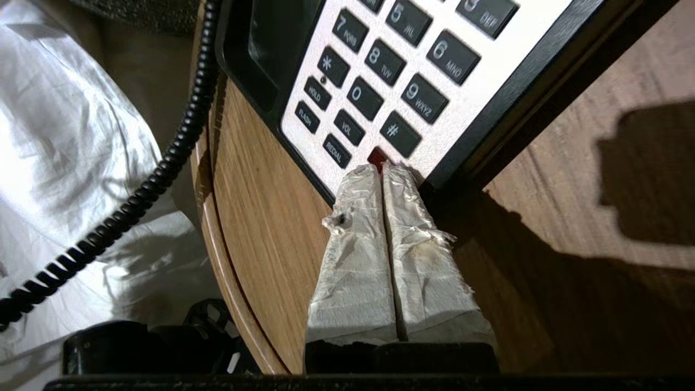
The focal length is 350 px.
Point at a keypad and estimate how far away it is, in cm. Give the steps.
Pixel: (423, 98)
Opposite edges: (407, 84), (440, 113)
Size in the image = sqrt((440 - 407)^2 + (113 - 84)^2) = 44 px
Physical size: about 1.5 cm
Depth = focal length * physical size / size in the image = 350 * 1.5 / 44 = 11.9 cm
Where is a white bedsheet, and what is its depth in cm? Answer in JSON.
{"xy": [78, 145], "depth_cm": 38.6}
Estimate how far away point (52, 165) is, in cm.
38.1
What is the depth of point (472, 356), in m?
0.066
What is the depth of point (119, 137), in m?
0.397
